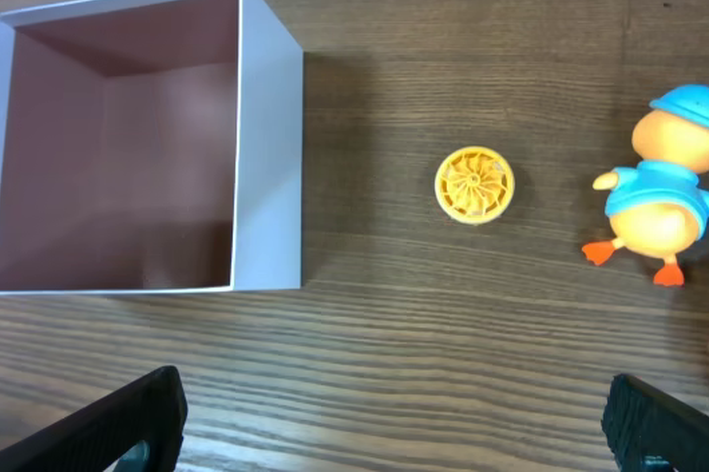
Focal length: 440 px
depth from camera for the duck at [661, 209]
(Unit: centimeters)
24.1 centimeters.
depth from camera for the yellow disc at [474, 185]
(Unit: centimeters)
28.4 centimeters.
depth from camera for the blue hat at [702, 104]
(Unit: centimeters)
24.1 centimeters.
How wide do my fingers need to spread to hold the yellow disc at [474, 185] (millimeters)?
50 millimeters.
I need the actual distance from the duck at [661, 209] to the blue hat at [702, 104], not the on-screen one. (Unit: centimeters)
6.3 centimeters.
